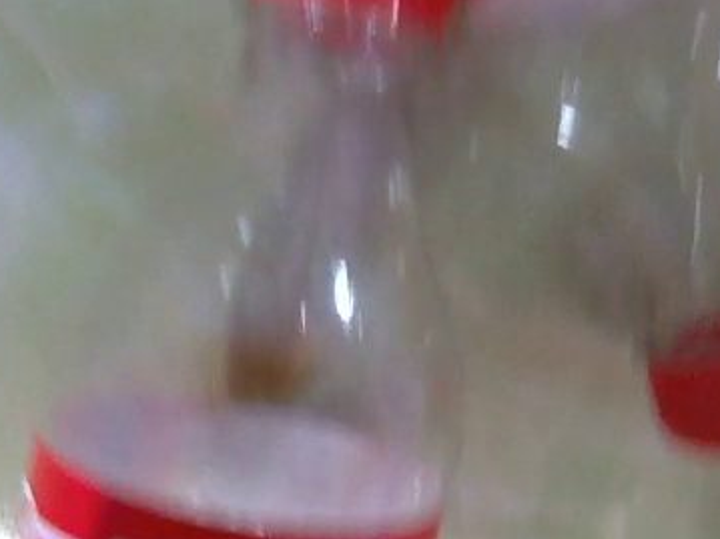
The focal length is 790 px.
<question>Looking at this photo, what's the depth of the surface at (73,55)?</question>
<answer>15 centimetres</answer>
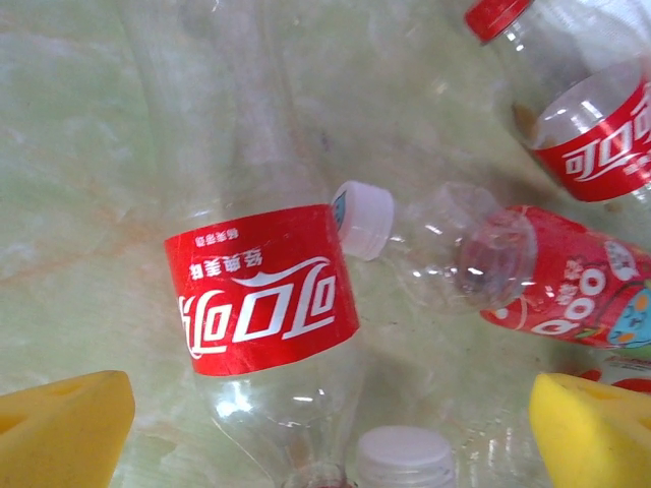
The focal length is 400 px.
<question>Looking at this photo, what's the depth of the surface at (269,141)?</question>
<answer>19 centimetres</answer>
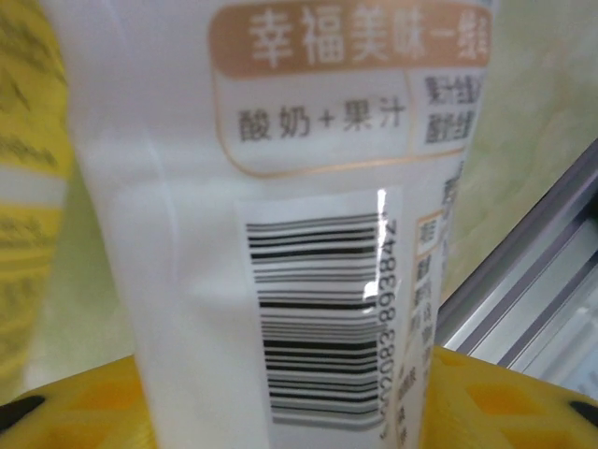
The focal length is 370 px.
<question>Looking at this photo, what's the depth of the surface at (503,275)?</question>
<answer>19 centimetres</answer>
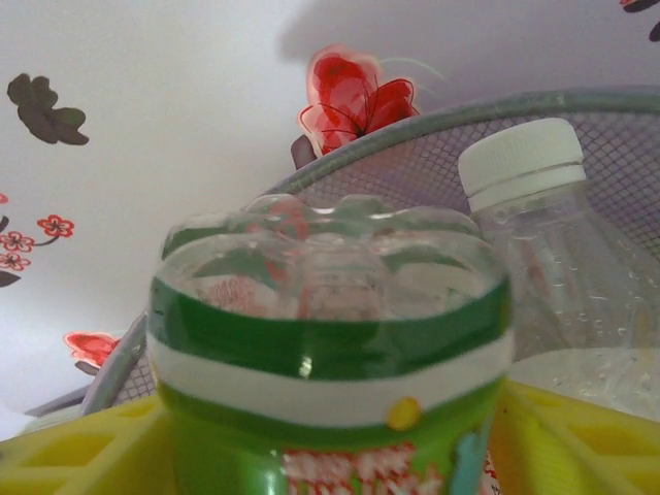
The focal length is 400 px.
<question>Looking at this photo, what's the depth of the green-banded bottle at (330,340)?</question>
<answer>7 centimetres</answer>
